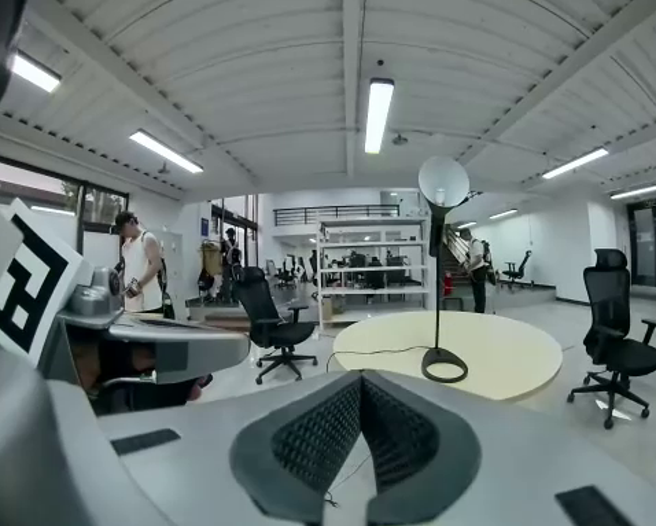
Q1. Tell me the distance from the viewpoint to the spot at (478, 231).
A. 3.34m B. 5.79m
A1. B

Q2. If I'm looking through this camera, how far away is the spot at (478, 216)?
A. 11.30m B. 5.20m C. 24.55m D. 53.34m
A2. B

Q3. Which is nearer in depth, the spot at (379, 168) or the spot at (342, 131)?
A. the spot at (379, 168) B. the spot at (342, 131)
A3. B

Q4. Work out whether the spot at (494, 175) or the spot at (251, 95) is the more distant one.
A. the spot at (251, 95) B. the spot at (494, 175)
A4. B

